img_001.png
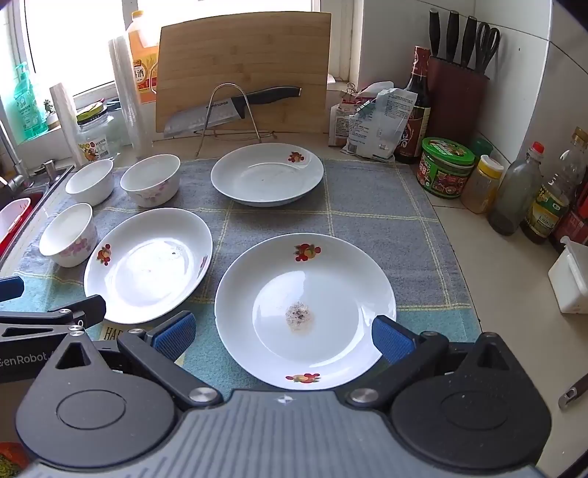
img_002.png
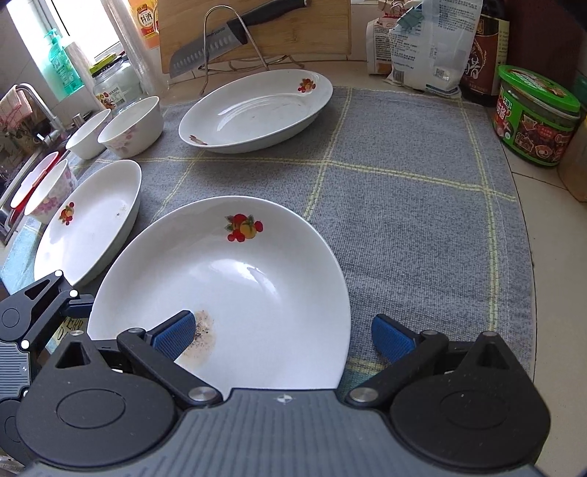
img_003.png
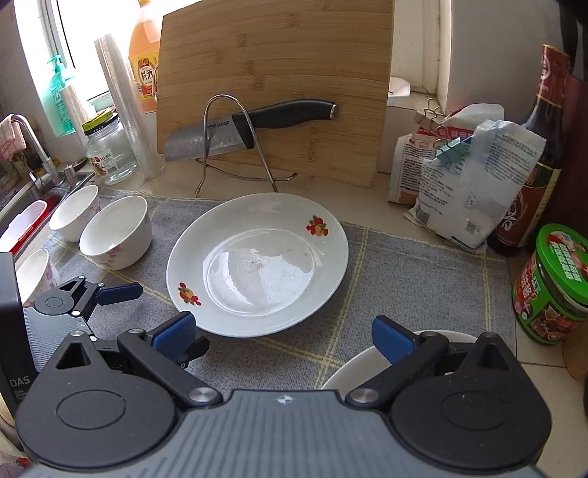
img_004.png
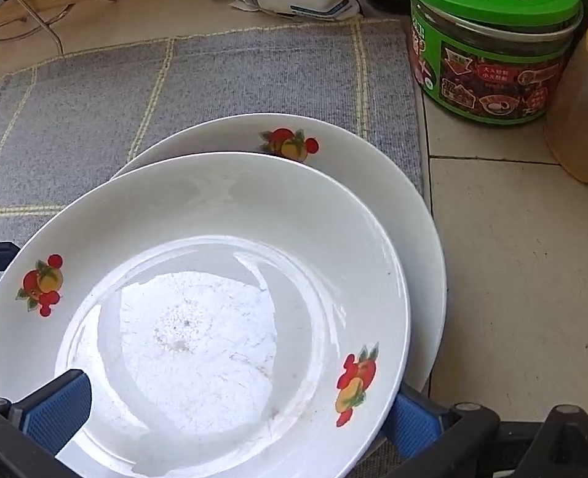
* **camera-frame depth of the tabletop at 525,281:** 8 inches
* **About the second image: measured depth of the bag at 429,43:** 9 inches
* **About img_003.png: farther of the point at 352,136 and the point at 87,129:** the point at 87,129
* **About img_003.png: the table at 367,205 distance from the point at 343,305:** 6 inches
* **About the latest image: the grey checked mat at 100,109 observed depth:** 12 inches
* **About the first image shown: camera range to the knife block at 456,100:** 15 inches
